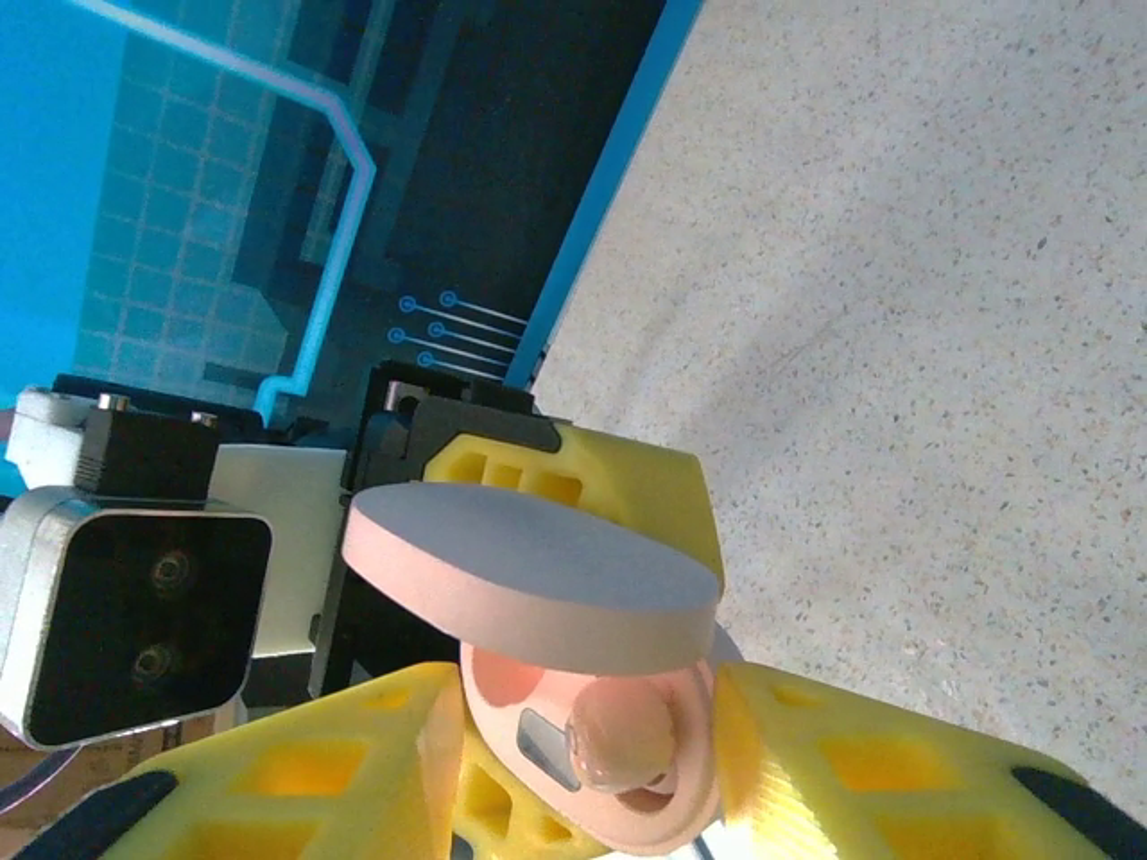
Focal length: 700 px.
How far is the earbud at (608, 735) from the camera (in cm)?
8.7
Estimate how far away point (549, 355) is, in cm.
72.0
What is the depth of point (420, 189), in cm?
68.3
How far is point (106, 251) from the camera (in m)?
0.613
